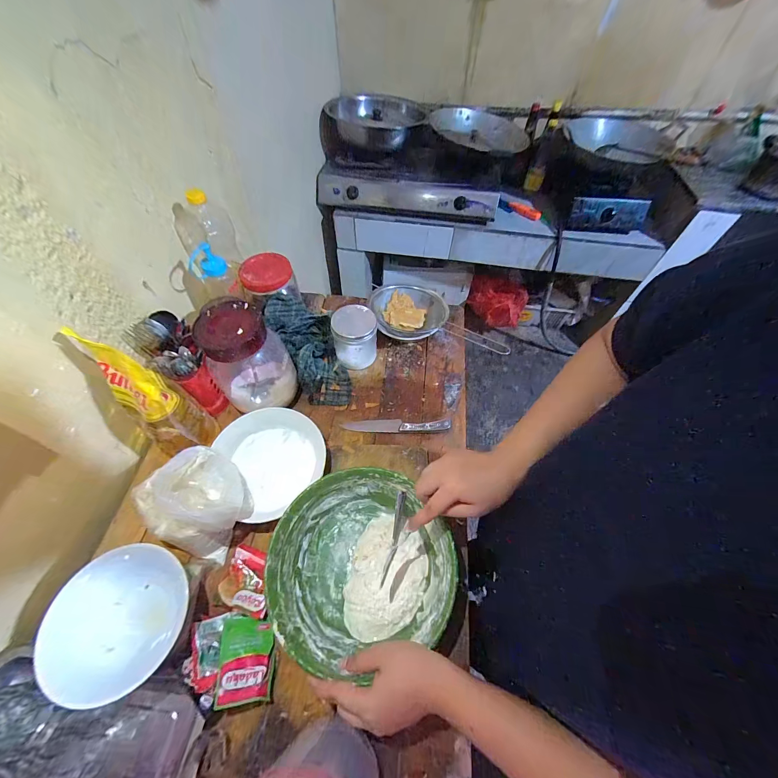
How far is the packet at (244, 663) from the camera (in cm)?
43.0
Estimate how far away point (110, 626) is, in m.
0.38
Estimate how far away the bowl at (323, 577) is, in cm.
45.8
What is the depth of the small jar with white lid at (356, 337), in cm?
67.5
